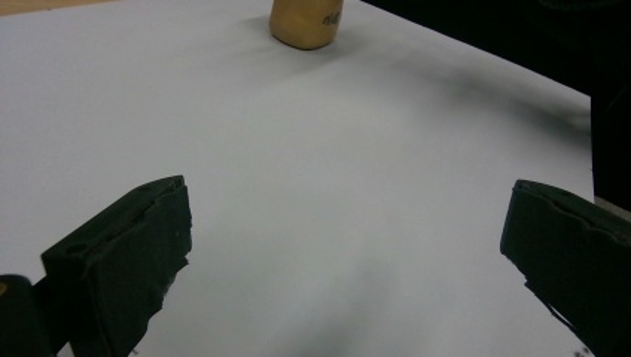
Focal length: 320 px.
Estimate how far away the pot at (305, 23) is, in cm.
36.2
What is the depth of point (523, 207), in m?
0.073
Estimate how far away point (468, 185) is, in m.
0.248
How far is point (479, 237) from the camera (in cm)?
21.2
